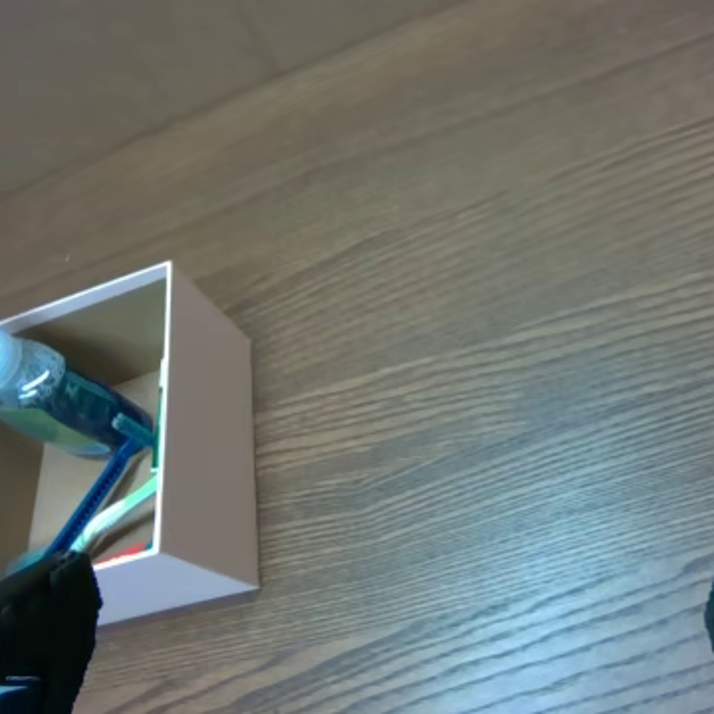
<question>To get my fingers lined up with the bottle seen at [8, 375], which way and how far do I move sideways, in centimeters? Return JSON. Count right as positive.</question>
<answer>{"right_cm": -23.3}</answer>
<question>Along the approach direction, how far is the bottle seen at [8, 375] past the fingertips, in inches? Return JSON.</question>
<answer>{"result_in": 10.7}</answer>
